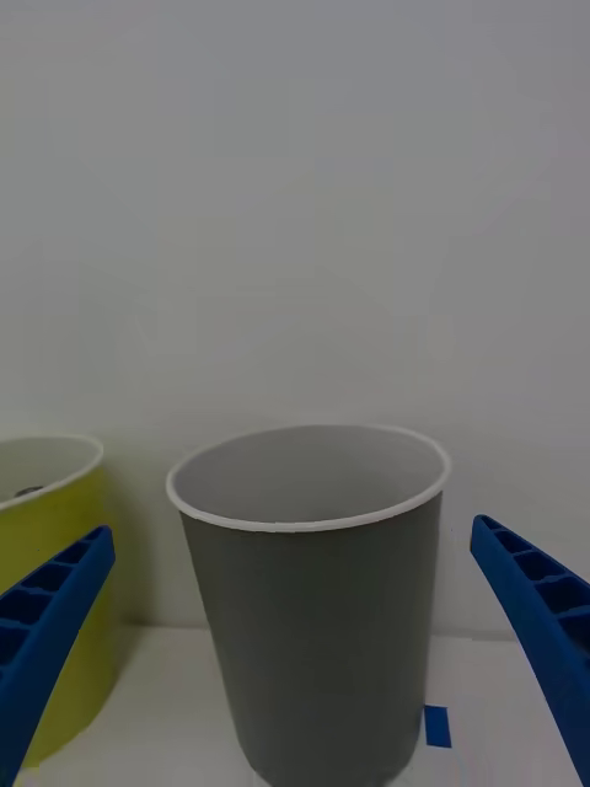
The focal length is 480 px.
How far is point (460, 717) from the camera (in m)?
0.395
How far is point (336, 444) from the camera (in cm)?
44.2
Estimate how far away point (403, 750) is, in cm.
35.6
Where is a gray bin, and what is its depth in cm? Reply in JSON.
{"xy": [316, 581], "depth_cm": 28.2}
